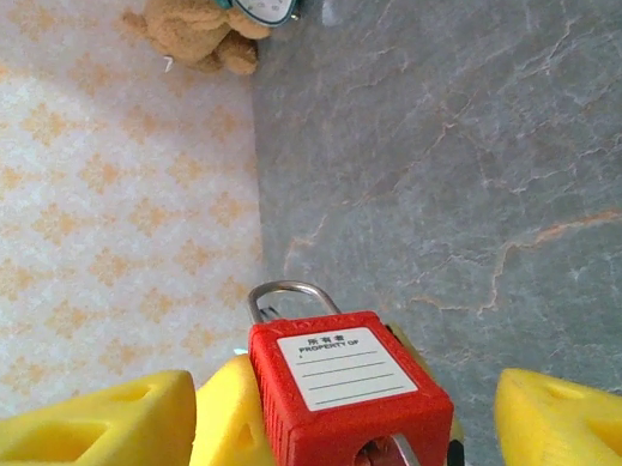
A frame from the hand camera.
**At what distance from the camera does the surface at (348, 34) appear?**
Approximately 42.1 centimeters

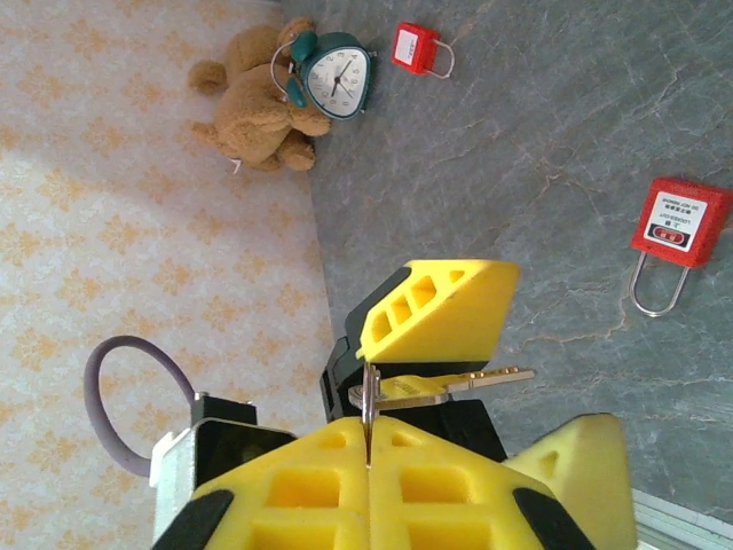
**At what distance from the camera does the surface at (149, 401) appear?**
Approximately 65.9 centimeters

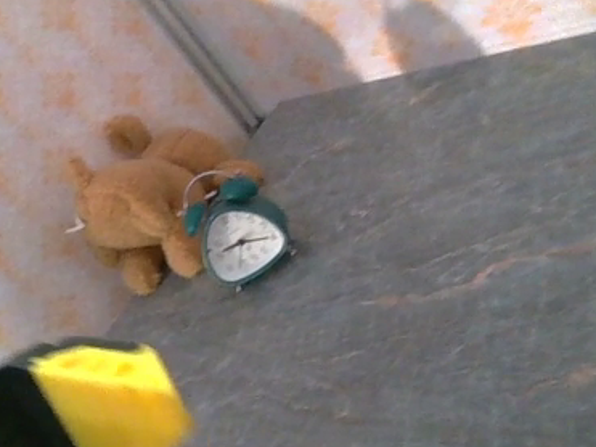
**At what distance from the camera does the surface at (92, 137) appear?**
Approximately 80.5 centimeters

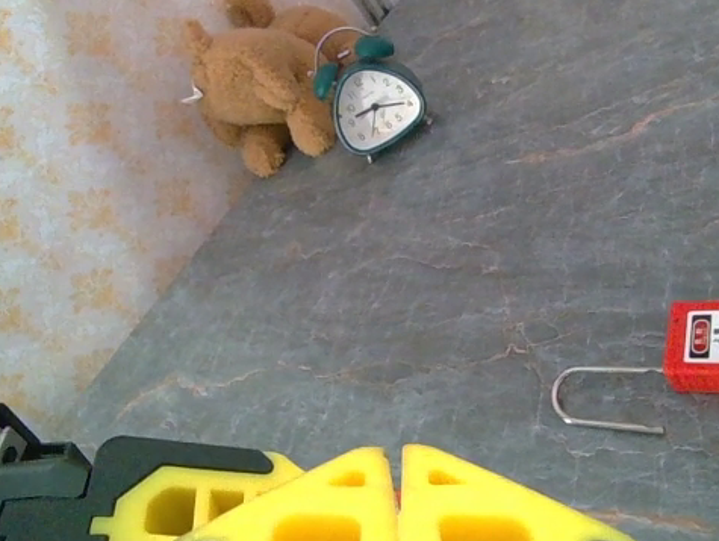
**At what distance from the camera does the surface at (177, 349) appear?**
Approximately 56.7 centimeters

